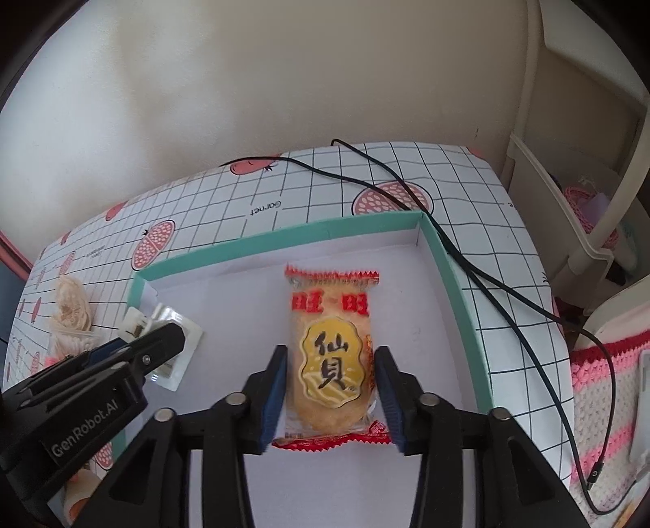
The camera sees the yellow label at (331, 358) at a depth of ten centimetres.
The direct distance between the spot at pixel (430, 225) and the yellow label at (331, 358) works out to ten centimetres.
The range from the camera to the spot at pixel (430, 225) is fourteen centimetres.
